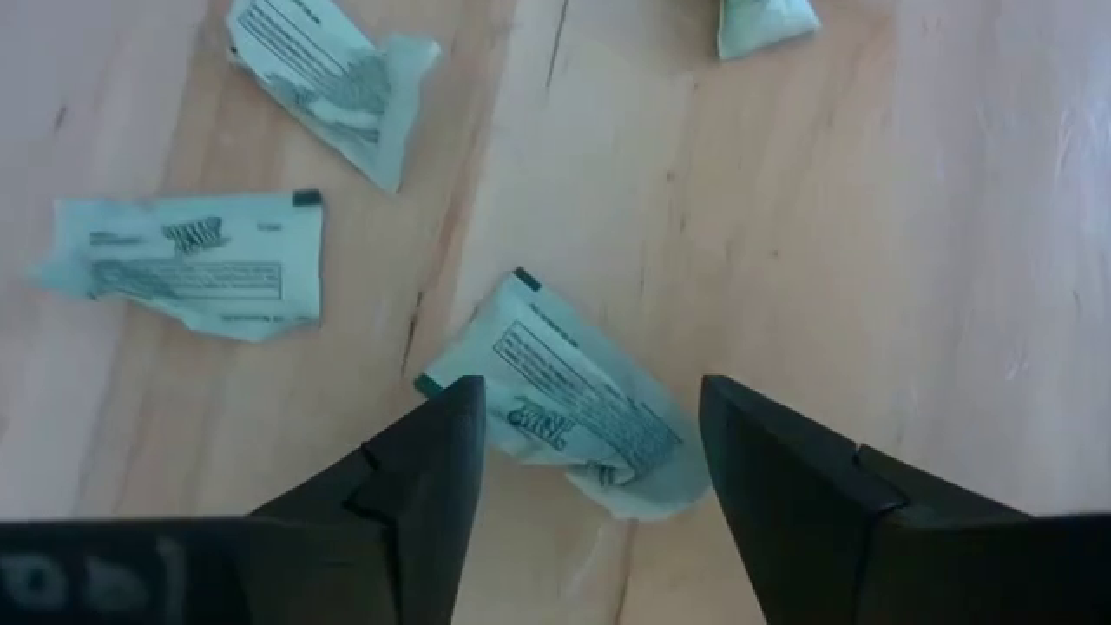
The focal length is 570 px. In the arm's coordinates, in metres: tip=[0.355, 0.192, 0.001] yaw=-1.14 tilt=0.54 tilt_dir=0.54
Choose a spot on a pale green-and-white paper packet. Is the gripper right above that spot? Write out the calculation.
Pale green-and-white paper packet: pixel (584, 415)
Where the gripper would land: (605, 406)
Error right in the picture ≈ -0.005 m
Error up in the picture ≈ -0.001 m
Picture right, in the arm's axes = (cos(yaw), sin(yaw)) = (cos(-1.14), sin(-1.14)) = (0.418, -0.909)
Picture up, in the arm's axes = (-sin(yaw), cos(yaw)) = (0.909, 0.418)
Move = error right × picture right + error up × picture up = -0.005 × (0.418, -0.909) + (-0.001) × (0.909, 0.418) = (-0.003, 0.004) m
Goal = tip + move = (0.355, 0.192) + (-0.003, 0.004) = (0.352, 0.196) m
Length of the move = √((-0.003)² + 0.004²) = 0.005 m
Lined up (within 0.02 m)? 0.005 < 0.02, so yes
